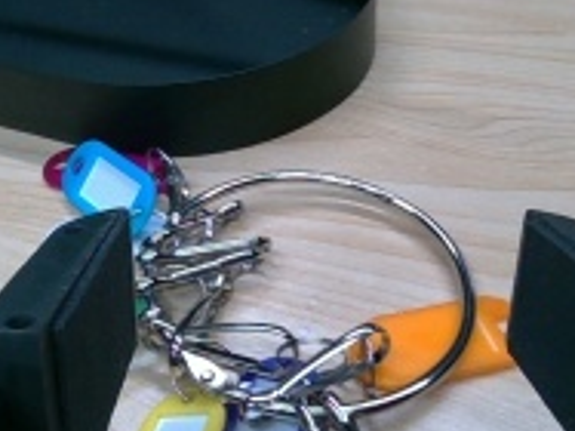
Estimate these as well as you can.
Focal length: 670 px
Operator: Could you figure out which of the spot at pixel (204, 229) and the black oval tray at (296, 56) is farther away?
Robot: black oval tray at (296, 56)
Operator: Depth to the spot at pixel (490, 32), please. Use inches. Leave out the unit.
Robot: 11.4
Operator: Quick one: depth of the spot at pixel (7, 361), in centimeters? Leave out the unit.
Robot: 6.7
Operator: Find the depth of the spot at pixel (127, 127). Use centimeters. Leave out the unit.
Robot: 23.1
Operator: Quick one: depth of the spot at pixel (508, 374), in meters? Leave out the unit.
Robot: 0.164
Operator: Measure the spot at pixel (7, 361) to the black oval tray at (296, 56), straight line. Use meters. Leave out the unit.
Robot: 0.175
